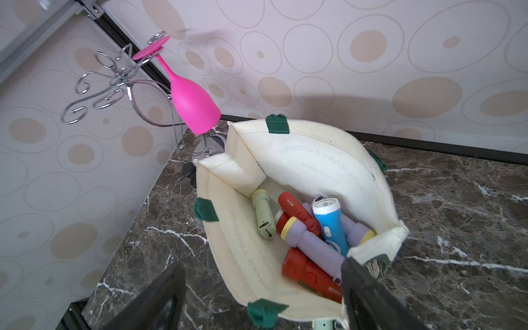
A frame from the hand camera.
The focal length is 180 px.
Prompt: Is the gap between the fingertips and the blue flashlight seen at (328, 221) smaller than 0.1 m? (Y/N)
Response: N

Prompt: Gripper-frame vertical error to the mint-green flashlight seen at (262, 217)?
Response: down: 19 cm

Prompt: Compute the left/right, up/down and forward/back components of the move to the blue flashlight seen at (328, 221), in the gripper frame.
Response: right: 11 cm, down: 14 cm, forward: 18 cm

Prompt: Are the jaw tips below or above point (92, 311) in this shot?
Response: above

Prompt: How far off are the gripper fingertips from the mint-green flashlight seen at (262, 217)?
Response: approx. 31 cm

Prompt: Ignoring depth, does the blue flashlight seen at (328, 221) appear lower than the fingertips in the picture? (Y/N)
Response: N

